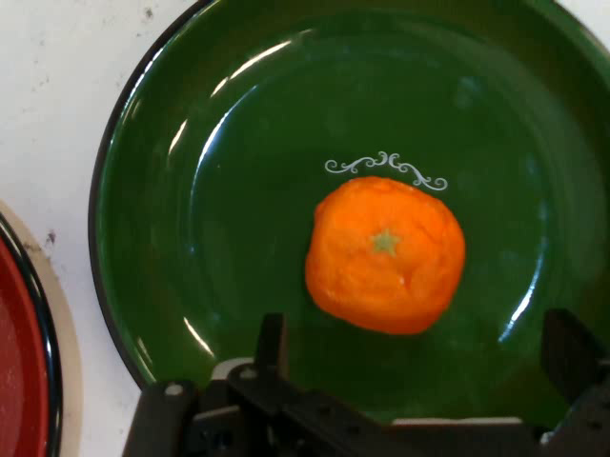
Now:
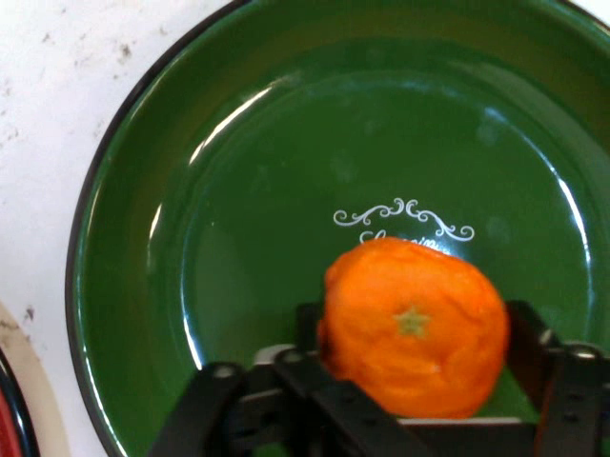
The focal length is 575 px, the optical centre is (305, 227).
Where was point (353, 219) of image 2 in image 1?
[342, 168]
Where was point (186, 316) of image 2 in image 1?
[193, 246]
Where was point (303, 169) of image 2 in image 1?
[300, 123]
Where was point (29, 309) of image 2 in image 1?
[50, 234]
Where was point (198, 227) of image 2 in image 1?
[205, 168]
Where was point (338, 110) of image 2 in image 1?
[334, 73]
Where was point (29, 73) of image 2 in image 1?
[61, 28]
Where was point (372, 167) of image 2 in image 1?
[360, 123]
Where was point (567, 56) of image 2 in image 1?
[533, 32]
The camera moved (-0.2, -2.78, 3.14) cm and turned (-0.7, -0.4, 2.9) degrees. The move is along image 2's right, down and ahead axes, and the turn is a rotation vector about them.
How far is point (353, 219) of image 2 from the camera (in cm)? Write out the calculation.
Same point in image 1: (342, 168)
Lens distortion: small
With the camera's turn undone = (342, 168) rotated by (0.7, 0.4, -2.9) degrees = (343, 159)
Shift in y = 159 - 219 = -60 px
Pixels from centre = 159 - 227 = -68 px
Depth = (focal length · move down - pixels from centre · move ahead) / shift = (575 · (-2.78) - (-68) · 3.14) / (-60) = (-1598.5 - (-213.52)) / (-60) = -1384.98 / (-60) = 23.1 cm
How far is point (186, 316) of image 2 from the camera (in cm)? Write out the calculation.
Same point in image 1: (193, 246)
Lens distortion: small
With the camera's turn undone = (193, 246) rotated by (0.7, 0.4, -2.9) degrees = (198, 244)
Shift in y = 244 - 316 = -72 px
Pixels from centre = 244 - 227 = 17 px
Depth = (focal length · move down - pixels from centre · move ahead) / shift = (575 · (-2.78) - 17 · 3.14) / (-72) = (-1598.5 - 53.38) / (-72) = -1651.88 / (-72) = 22.9 cm
